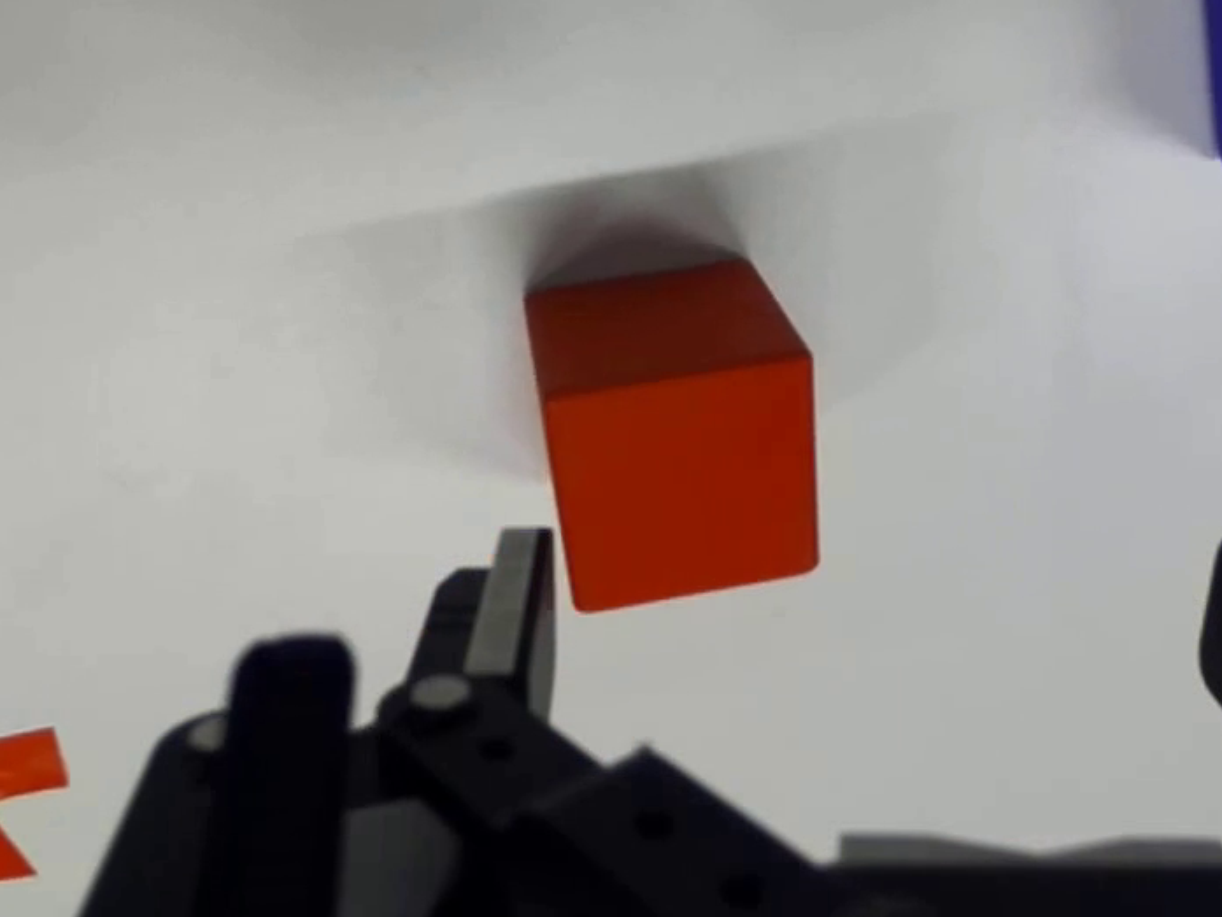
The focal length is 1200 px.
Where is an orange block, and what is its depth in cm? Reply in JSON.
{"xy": [670, 355], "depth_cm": 22.0}
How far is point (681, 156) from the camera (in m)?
0.246
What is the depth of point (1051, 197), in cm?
26.4
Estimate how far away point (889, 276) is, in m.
0.267
